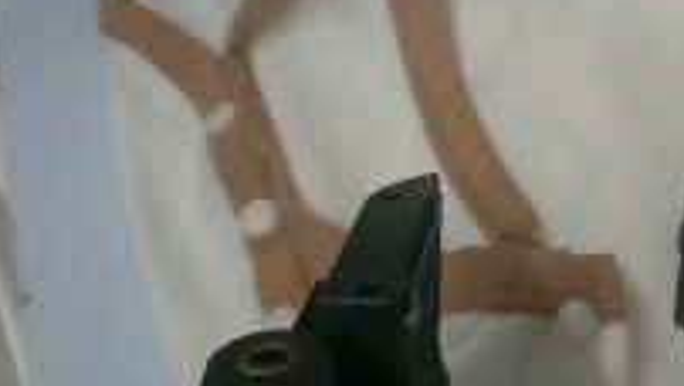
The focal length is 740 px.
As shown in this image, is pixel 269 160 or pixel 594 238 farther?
pixel 269 160

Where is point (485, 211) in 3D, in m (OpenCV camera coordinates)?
(0.030, 0.004, 0.151)

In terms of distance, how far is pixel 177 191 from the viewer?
0.178 m

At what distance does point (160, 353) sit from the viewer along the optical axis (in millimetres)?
162

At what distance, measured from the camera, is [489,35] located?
0.177 m

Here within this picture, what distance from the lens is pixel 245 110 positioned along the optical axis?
0.182 m

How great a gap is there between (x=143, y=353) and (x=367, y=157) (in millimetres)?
62

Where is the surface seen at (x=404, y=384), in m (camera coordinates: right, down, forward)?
(0.006, 0.019, 0.073)

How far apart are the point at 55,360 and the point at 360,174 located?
75 mm

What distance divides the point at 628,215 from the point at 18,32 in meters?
0.174

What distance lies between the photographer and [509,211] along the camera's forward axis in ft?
0.491

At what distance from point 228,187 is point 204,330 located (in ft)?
0.106

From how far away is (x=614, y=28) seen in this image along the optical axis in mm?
167

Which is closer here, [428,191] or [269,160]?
[428,191]

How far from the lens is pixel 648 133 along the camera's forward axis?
15.2cm

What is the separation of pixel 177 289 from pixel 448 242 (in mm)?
58

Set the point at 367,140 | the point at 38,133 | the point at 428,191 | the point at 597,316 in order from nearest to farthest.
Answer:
the point at 428,191, the point at 597,316, the point at 367,140, the point at 38,133

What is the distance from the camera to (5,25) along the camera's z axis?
228mm

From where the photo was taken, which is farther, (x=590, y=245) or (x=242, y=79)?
(x=242, y=79)

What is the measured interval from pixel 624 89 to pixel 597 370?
0.065m

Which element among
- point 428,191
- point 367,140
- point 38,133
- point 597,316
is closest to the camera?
point 428,191

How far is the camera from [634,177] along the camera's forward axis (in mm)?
148

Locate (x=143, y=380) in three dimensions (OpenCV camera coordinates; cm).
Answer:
(-3.9, 3.8, 16.1)
